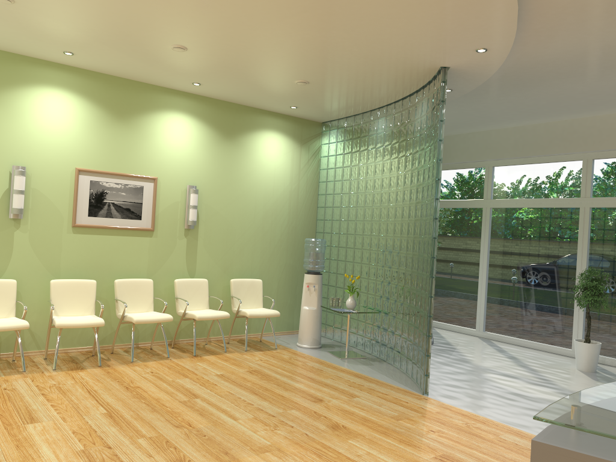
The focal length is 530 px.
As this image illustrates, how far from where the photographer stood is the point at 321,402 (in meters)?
5.00

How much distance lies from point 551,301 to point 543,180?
6.14 feet

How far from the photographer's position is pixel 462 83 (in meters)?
5.98

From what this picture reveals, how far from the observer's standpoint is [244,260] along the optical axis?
771 centimetres

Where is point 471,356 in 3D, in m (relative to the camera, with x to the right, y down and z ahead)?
(2.28, 1.75, 7.44)

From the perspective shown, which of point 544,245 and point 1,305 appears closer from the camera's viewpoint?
point 1,305

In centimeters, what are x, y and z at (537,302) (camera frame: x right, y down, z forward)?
(357, 112, 830)

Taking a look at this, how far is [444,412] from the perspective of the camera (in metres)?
4.92

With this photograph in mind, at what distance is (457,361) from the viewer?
7.05m

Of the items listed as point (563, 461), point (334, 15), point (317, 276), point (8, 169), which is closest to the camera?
point (563, 461)

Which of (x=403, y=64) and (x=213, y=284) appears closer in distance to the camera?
(x=403, y=64)

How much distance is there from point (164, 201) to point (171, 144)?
76 cm

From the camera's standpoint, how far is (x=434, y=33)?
4598mm

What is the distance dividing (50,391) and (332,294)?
4239 mm

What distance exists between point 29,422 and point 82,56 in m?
3.81

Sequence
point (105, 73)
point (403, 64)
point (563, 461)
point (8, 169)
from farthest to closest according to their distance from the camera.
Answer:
point (105, 73) → point (8, 169) → point (403, 64) → point (563, 461)

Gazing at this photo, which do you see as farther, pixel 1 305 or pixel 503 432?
pixel 1 305

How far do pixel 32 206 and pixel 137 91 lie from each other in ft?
6.19

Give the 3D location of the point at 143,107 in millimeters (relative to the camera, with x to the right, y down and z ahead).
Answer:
(-2080, -1562, 6743)

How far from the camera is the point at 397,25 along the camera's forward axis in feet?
14.6

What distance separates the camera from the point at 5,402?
4.47m

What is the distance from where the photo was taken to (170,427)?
414 centimetres

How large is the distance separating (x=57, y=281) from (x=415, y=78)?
15.1 ft
